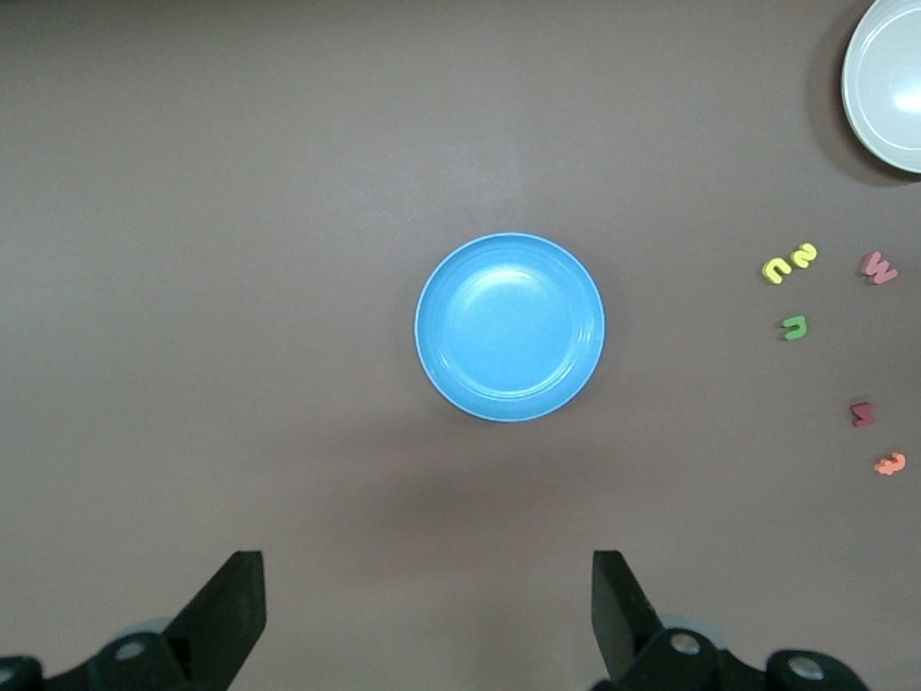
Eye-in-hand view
- How far ahead of your fingertips is the blue plate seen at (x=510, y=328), counting only the way the gripper faces? Give it in m. Round it. Just the number.
= 0.44
- What's the horizontal offset of the blue plate from the tool tip in this view? Give it in m. Round it.
= 0.06 right
